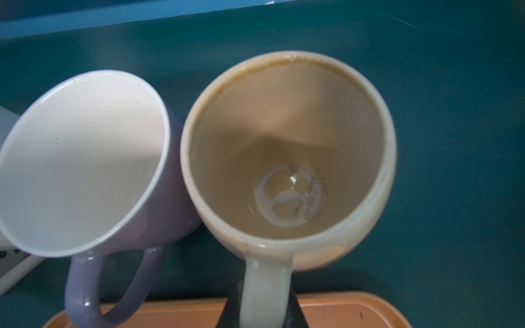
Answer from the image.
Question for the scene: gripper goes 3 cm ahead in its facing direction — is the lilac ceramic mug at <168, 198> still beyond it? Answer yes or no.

no

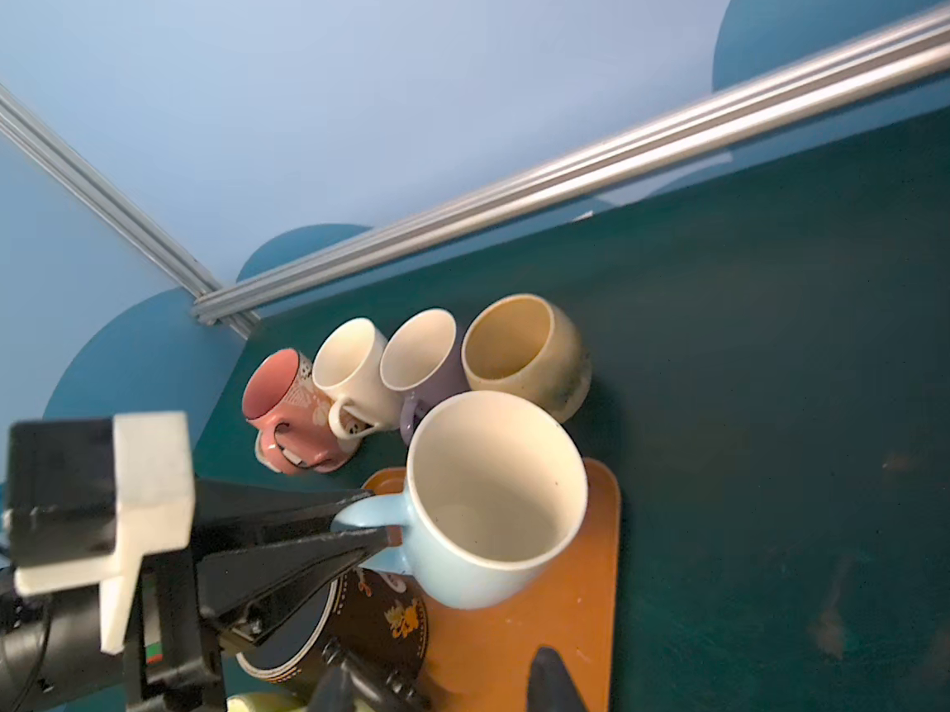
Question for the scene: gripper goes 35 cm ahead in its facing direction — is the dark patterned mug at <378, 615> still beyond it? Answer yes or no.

no

